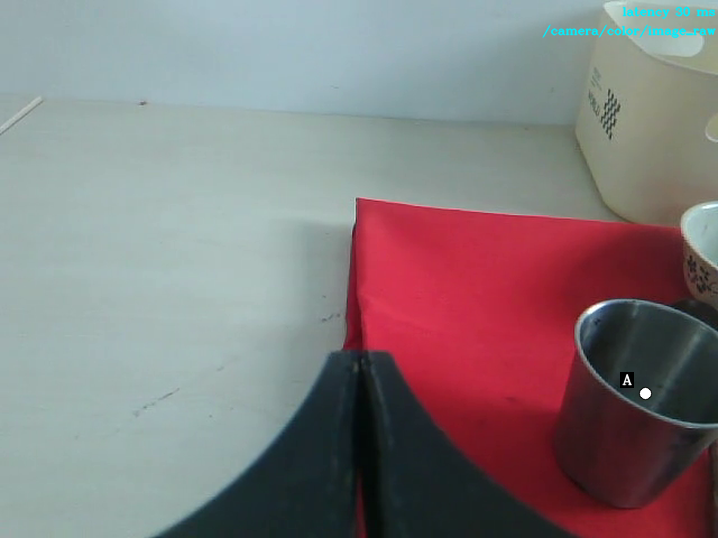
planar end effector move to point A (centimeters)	right: 15.3; down: 10.7
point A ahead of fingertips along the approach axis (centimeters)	15.1
